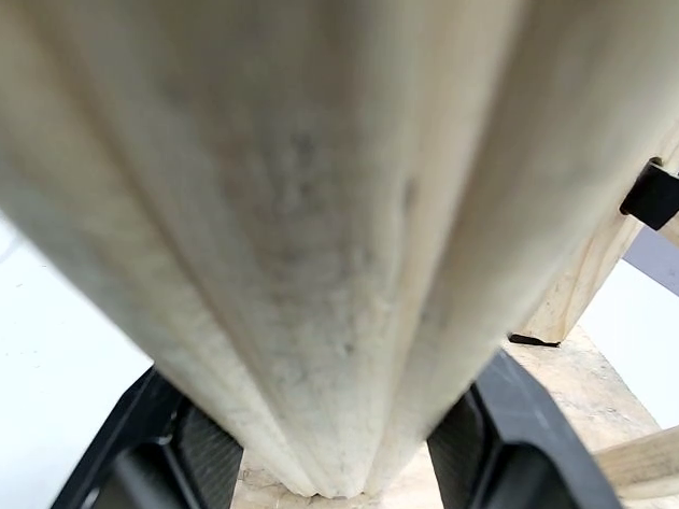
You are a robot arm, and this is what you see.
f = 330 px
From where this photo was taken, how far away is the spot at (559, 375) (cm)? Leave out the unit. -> 18.0
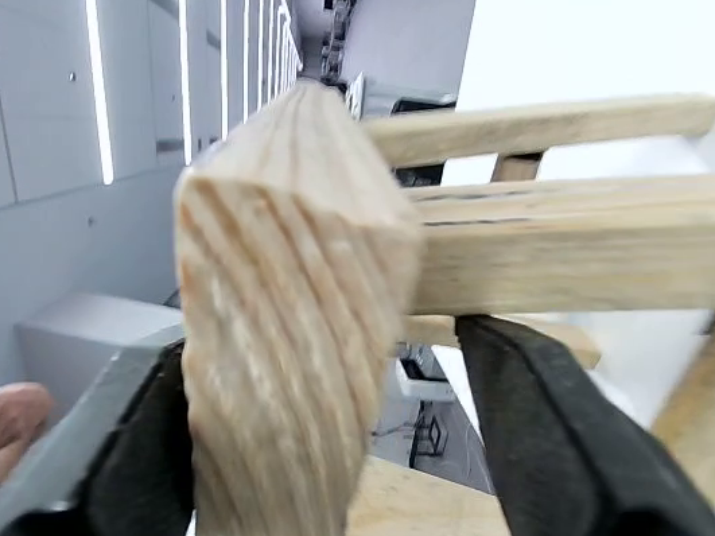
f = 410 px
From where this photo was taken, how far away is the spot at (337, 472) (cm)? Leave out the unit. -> 6.6
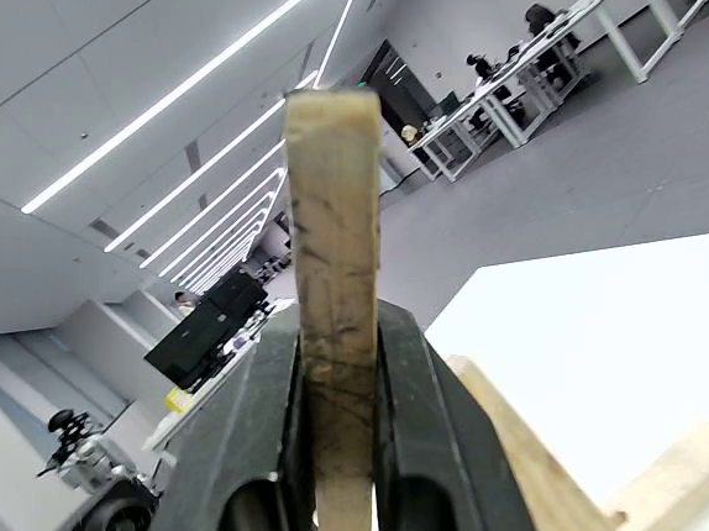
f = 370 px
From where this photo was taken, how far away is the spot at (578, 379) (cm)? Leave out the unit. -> 40.9
